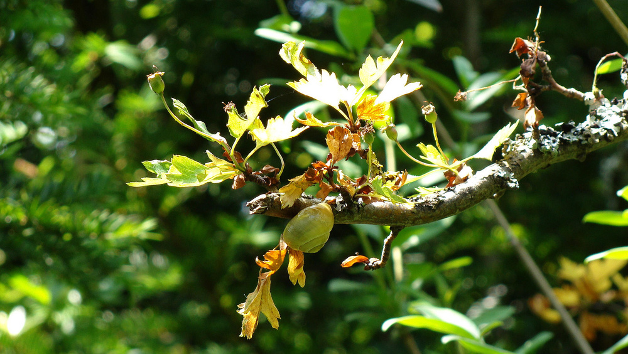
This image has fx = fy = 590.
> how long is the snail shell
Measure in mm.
19 millimeters
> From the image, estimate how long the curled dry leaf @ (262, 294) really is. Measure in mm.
37 millimeters
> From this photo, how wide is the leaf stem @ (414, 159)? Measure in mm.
1 millimeter
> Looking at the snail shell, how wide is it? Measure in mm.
14 millimeters
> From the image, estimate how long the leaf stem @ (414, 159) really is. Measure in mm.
19 millimeters
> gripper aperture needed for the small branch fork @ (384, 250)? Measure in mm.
4 millimeters
